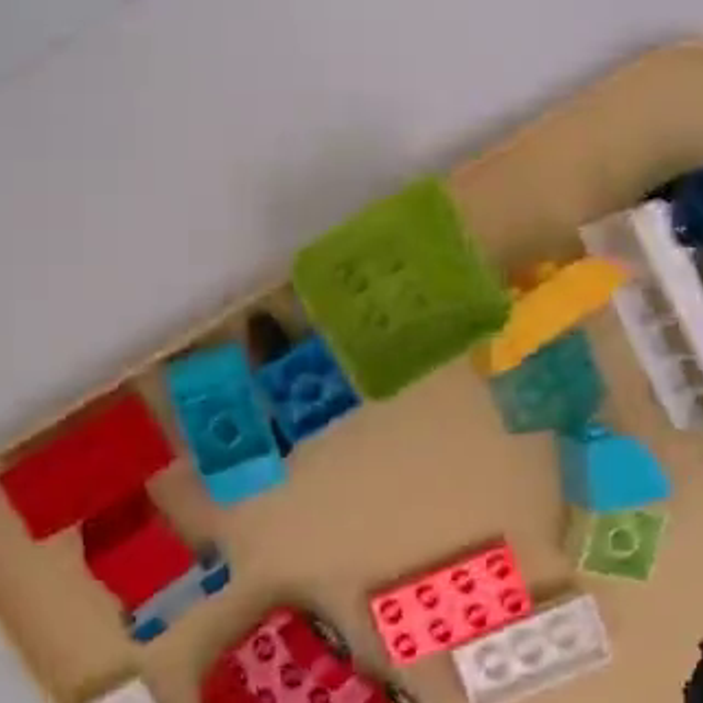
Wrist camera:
1. If every pixel's x were replaced by width minus x, which side would the yellow curved block at pixel x=568, y=294 land on, right or left?
Left.
2. Which side of centre would the yellow curved block at pixel x=568, y=294 appear on in a copy of this photo wrongly mirrored left-to-right once, right or left?
Left.
